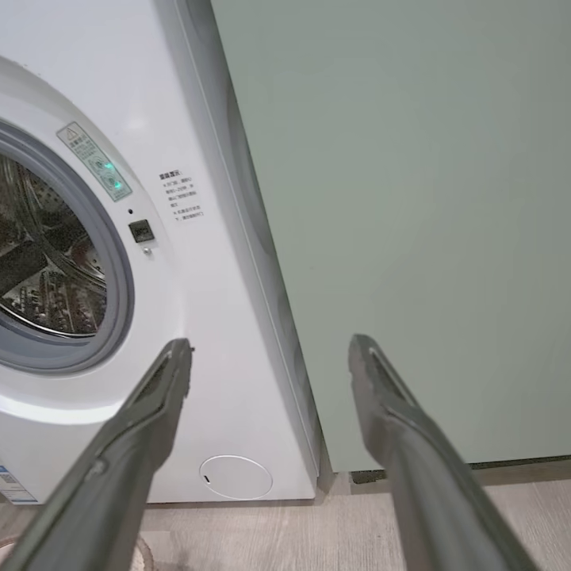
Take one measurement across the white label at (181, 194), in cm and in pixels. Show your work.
Actual size ~ 4.9 cm
Endpoints: (174, 170), (189, 220)
Apparent size = sqrt((189 - 174)**2 + (220 - 170)**2) = 52 px
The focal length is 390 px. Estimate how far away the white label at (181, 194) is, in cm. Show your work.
Depth = focal length * actual size / apparent size = 390 * 4.9 / 52 = 36.8 cm
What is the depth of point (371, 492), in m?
0.611
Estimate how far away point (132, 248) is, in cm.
43.1
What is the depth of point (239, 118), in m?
0.351
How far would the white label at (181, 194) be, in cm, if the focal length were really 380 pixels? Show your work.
Depth = focal length * actual size / apparent size = 380 * 4.9 / 52 = 35.8 cm
